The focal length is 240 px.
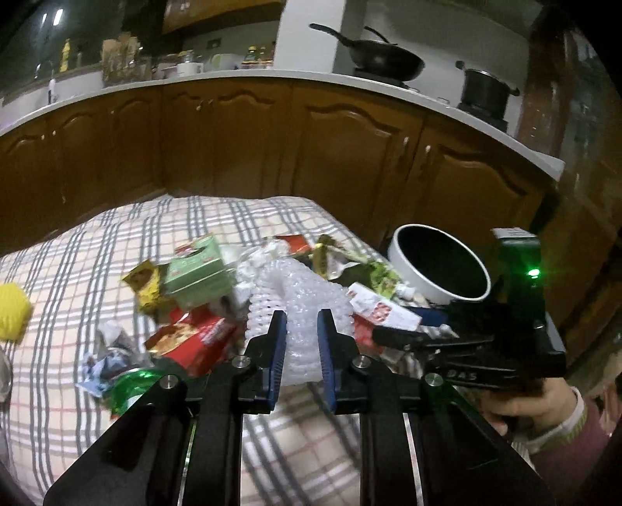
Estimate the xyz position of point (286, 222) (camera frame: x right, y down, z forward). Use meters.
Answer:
(-0.021, -0.058, 0.403)

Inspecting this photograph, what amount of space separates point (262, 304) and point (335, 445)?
13.3cm

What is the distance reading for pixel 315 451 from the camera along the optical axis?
144mm

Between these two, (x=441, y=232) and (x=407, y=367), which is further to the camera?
(x=441, y=232)

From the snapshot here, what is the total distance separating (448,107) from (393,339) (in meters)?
0.64

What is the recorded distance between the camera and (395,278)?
315 millimetres

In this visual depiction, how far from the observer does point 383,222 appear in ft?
2.56

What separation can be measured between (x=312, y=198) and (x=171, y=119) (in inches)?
37.34

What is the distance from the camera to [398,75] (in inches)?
26.35

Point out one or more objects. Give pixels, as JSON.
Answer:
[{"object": "checked cloth", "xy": [78, 311]}]

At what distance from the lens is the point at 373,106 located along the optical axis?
597 mm

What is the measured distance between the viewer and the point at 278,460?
0.14 metres

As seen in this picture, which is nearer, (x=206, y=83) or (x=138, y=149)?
(x=206, y=83)

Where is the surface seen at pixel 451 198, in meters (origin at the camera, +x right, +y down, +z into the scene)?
(0.467, -0.179, 0.614)

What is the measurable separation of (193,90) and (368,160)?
0.90m

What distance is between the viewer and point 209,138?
38.49 inches

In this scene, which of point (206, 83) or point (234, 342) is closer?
point (234, 342)

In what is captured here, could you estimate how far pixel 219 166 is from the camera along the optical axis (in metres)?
1.03
